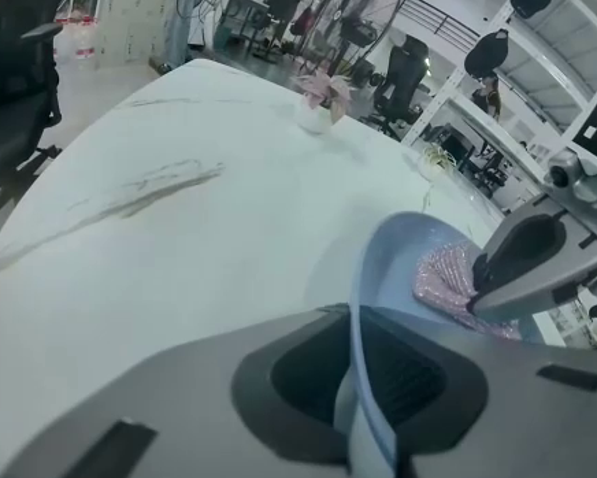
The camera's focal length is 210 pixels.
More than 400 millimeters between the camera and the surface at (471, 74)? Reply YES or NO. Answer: YES.
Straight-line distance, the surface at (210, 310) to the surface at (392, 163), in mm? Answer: 369 millimeters.
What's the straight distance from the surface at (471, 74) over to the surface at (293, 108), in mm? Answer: 912 millimeters.
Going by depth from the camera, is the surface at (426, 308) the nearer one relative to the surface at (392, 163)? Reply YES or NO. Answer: YES.
